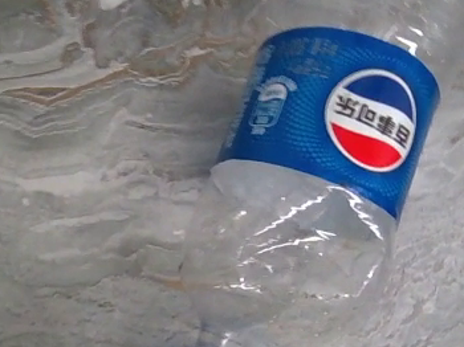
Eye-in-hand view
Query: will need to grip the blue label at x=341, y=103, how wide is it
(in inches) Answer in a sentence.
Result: The physical width of the blue label at x=341, y=103 comes out to 2.0 in.
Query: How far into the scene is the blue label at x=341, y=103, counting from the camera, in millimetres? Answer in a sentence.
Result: Looking through the camera, the blue label at x=341, y=103 is about 132 mm away.
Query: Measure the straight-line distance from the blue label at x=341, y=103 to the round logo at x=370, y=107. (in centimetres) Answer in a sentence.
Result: The distance separating the blue label at x=341, y=103 and the round logo at x=370, y=107 is roughly 0.8 cm.
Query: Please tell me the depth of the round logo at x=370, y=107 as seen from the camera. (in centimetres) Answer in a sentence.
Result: The round logo at x=370, y=107 sits 13.3 cm from the camera.
